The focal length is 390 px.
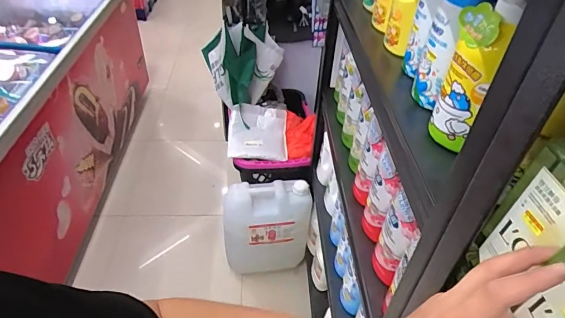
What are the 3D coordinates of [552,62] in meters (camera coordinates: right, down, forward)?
(0.195, -0.069, 0.282)

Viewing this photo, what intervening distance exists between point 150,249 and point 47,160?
0.858 metres

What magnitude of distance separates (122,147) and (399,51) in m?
2.094

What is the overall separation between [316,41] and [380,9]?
30.97 inches

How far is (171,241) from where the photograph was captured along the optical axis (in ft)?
7.164

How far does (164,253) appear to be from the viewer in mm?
2202

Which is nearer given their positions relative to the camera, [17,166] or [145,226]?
[17,166]

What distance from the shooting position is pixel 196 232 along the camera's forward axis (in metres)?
2.177

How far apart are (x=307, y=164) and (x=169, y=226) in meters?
0.995

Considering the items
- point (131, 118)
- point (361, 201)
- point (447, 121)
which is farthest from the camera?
point (131, 118)

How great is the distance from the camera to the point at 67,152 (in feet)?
5.677

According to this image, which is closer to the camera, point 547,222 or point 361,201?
point 547,222

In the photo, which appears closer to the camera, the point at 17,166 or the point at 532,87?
the point at 532,87

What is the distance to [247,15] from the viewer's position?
2.048m

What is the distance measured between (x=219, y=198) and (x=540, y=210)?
1970 millimetres

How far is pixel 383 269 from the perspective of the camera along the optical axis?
781 millimetres

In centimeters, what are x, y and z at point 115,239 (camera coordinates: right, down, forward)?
(-92.5, 44.2, 216.2)

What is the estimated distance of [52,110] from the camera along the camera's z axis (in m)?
1.592

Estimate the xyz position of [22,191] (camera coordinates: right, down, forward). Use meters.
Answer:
(-0.959, 0.118, 1.441)

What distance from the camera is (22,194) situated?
1.443 metres

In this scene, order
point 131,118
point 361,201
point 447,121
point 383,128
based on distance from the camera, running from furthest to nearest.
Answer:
point 131,118
point 361,201
point 383,128
point 447,121

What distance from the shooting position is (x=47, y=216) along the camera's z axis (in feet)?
5.012

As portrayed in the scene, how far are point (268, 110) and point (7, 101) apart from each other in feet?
3.804
